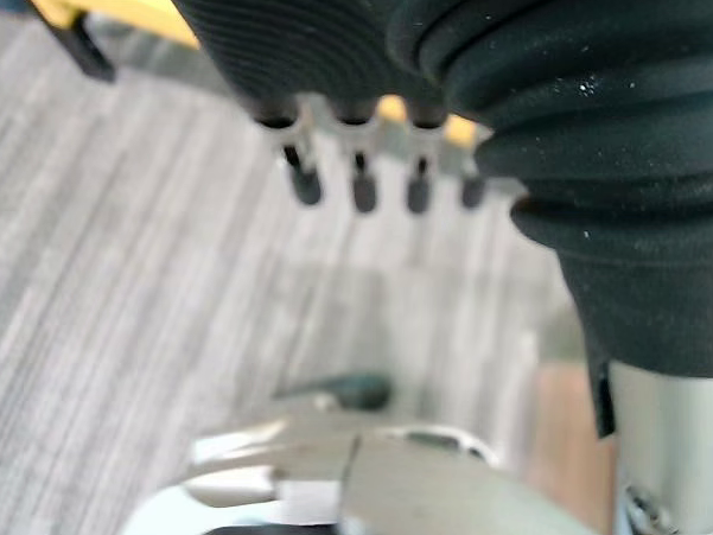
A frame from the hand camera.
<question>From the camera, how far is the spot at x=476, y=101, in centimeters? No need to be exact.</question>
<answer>6</answer>
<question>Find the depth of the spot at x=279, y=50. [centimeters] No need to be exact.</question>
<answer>8</answer>
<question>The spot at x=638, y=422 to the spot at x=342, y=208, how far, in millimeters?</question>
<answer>553</answer>
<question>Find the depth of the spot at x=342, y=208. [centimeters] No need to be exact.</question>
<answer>61</answer>
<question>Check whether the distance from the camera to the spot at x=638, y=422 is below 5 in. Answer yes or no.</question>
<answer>yes</answer>
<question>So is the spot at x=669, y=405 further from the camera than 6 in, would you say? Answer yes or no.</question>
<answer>no</answer>
